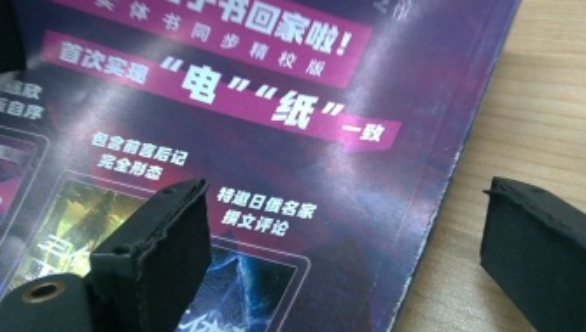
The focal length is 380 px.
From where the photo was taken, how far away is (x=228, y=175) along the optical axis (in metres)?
0.13

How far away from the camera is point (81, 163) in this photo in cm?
13.1

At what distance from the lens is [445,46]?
0.13 meters

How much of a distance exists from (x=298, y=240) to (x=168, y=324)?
50mm

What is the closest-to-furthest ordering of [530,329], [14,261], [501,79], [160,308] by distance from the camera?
[160,308], [530,329], [14,261], [501,79]

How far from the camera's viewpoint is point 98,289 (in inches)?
2.44

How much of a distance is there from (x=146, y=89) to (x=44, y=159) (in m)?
0.04

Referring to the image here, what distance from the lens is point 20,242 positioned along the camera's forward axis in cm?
12.5

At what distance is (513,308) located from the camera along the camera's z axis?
0.10 m

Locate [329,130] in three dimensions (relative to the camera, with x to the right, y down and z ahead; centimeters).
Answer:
(1.3, -1.3, 13.4)

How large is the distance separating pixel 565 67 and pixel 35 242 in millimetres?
193

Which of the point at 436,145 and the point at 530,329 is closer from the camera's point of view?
the point at 530,329

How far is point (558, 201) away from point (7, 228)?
155mm

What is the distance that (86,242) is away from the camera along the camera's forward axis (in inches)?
4.31

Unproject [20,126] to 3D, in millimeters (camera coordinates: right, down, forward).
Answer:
(-91, -13, 132)

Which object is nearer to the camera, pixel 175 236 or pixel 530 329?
pixel 175 236

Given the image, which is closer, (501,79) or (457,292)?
(457,292)

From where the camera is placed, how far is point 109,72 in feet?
0.44

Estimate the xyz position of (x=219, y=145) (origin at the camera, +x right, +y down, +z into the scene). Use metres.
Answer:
(-0.025, -0.007, 0.133)

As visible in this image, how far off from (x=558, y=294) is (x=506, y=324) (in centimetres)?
4.0

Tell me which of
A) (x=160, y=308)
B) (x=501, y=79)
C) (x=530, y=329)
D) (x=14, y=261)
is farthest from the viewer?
(x=501, y=79)

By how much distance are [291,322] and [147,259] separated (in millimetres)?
59

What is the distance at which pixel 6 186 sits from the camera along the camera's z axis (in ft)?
0.42
